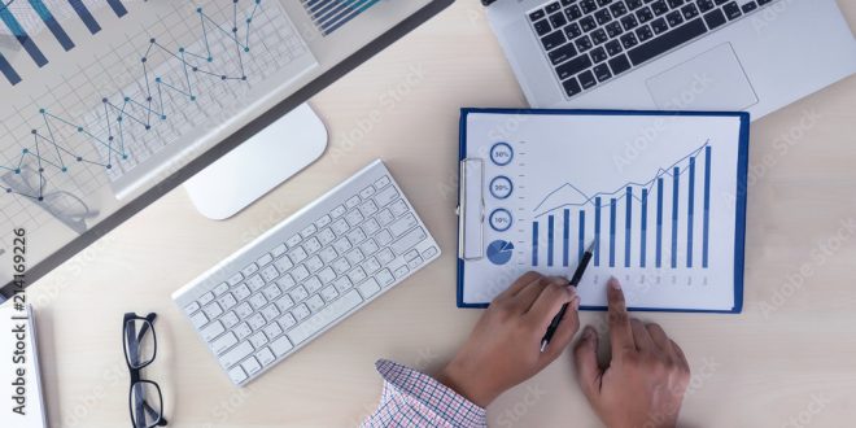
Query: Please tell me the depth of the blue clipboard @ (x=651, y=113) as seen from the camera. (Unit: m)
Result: Looks like 0.896 meters.
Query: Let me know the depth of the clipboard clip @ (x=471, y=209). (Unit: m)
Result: It's roughly 0.912 meters from the lens.
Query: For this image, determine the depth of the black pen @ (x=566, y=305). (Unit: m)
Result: It's roughly 0.910 meters from the lens.
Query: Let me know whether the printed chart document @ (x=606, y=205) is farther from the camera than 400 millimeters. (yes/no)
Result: yes
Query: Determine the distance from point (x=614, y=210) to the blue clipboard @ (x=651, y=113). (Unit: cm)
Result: About 11.4 centimeters apart.
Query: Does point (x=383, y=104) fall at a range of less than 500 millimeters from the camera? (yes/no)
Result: no
